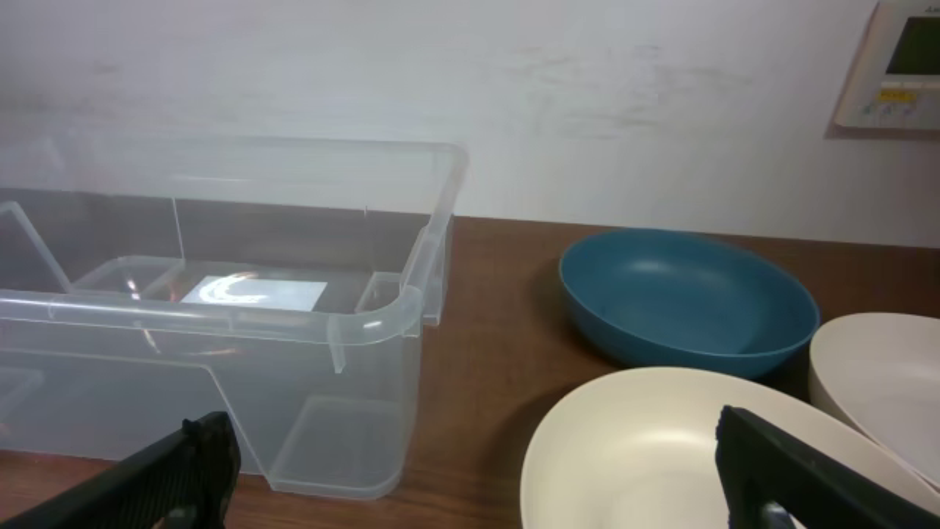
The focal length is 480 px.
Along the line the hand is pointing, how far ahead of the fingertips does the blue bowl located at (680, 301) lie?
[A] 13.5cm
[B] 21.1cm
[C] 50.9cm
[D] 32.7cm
[D] 32.7cm
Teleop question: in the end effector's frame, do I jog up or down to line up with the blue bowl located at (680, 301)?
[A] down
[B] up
[A] down
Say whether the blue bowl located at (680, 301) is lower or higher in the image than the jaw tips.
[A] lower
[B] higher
[B] higher
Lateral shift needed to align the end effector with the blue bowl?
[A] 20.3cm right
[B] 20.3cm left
[A] 20.3cm right
